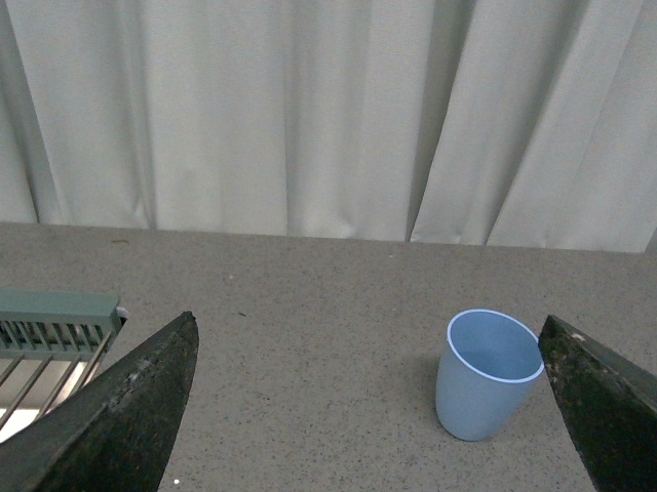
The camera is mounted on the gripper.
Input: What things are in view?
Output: A cup, a slatted rack, a curtain and gripper fingers
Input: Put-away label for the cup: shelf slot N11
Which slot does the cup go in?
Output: The cup goes in shelf slot N11.
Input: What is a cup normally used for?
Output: Holding drinks
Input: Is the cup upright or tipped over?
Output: Upright
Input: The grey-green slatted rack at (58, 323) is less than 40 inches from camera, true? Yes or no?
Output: Yes
